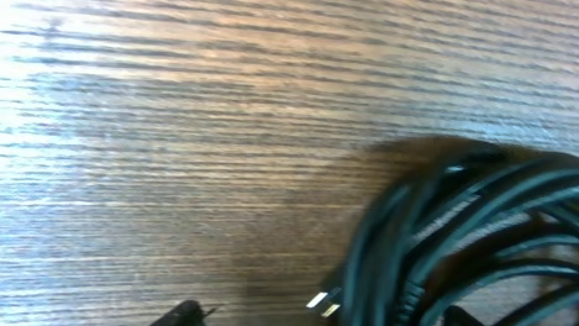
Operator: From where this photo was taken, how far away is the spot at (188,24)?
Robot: 0.104 meters
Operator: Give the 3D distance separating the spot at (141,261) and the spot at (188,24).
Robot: 0.063 meters
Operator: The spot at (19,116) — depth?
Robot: 0.102 meters
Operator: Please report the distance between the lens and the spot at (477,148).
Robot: 0.116 meters
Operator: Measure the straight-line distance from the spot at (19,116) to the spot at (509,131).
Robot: 0.135 meters
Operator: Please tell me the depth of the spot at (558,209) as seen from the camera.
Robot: 0.110 meters
